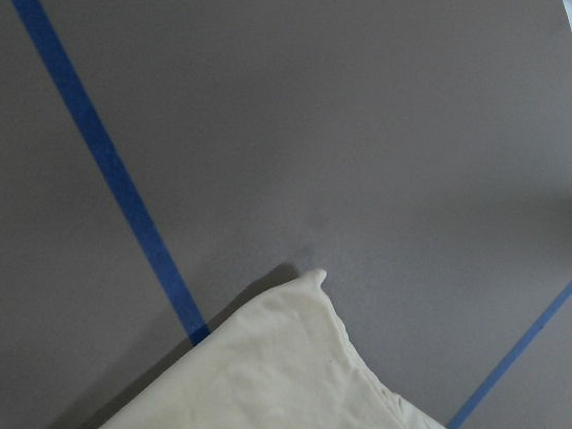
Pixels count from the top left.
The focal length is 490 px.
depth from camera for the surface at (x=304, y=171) 27.0 cm
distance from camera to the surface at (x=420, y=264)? 31.5 cm
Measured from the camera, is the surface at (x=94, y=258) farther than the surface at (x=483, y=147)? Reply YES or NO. NO
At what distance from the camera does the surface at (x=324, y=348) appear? 25.7 cm
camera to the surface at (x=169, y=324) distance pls 22.7 cm
